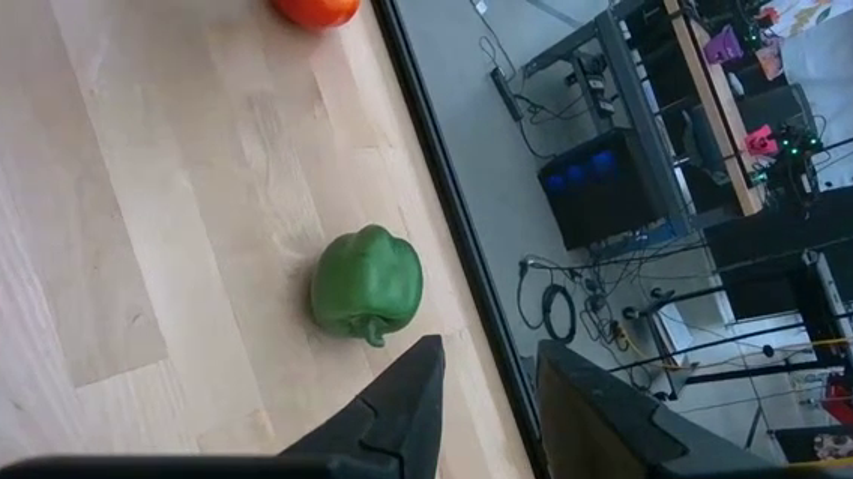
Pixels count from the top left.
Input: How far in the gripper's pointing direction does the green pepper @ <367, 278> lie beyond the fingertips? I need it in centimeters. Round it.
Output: About 22 centimetres, forward only.
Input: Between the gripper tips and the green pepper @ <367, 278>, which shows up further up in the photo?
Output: In the photo, the green pepper @ <367, 278> appears further up.
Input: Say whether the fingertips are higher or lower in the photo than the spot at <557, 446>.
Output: The fingertips are higher in the photo.
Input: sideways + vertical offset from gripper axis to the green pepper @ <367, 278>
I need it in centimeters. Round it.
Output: You'd move 7 centimetres to the left and 7 centimetres down.
